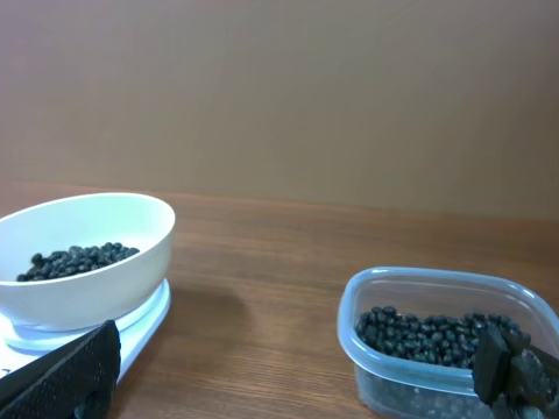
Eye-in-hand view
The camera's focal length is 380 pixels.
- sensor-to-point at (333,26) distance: 52.2 cm
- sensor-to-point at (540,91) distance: 49.4 cm
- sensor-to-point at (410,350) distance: 29.5 cm
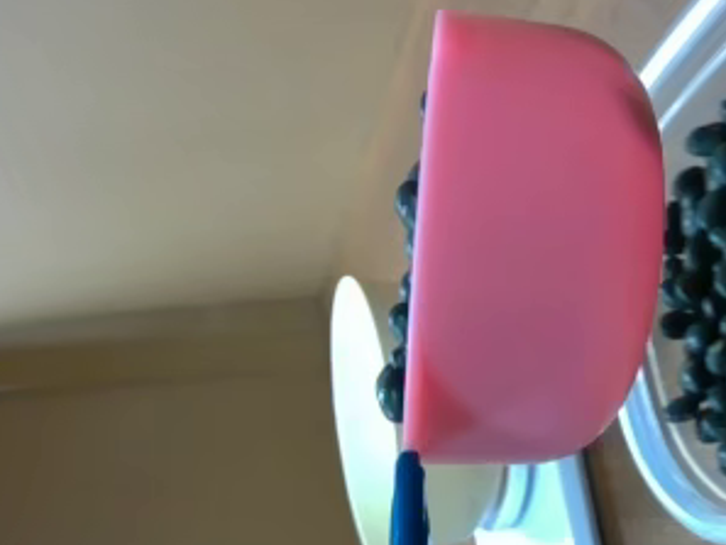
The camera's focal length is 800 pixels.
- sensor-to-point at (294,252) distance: 108.5 cm
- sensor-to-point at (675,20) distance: 30.2 cm
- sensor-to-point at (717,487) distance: 18.6 cm
